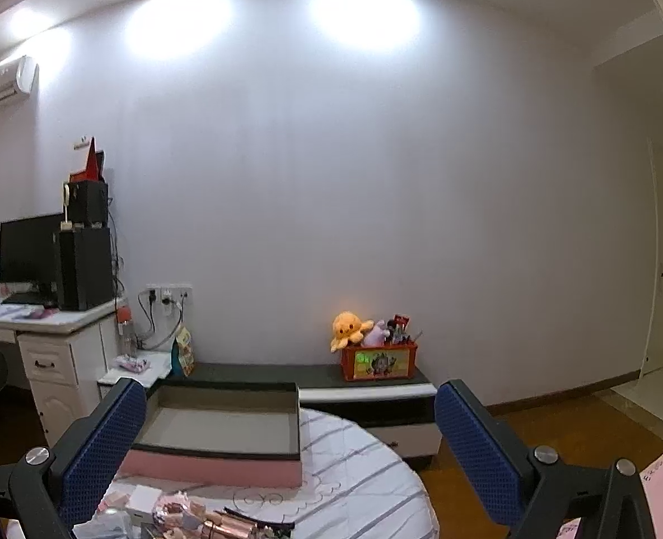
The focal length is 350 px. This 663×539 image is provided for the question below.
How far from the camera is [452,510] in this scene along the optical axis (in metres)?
1.044

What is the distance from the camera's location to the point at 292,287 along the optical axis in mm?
1585

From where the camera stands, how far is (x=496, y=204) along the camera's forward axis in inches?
65.77

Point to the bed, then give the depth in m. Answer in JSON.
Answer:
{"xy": [368, 506], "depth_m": 0.353}

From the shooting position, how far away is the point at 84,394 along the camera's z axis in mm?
1046

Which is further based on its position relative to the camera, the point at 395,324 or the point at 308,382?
the point at 395,324

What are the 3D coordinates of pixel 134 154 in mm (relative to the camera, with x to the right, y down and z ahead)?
(-955, -588, 1444)

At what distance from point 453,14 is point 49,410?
2928 mm

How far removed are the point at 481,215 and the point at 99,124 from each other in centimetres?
206.0

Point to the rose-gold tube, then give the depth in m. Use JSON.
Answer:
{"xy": [231, 527], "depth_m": 0.269}

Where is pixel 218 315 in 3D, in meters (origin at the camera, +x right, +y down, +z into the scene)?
(-0.528, 0.214, 1.555)

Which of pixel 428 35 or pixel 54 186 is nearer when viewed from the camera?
pixel 54 186

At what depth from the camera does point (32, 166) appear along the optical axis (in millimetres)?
1363

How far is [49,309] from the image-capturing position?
1157 millimetres

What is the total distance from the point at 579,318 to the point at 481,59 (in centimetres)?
167.6

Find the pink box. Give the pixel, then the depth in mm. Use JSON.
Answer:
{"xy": [217, 470], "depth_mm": 376}

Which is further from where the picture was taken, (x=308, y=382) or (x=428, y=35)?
(x=428, y=35)

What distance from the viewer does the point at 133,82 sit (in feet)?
4.611

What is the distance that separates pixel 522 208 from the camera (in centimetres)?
169.1

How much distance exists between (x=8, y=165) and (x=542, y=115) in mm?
3282
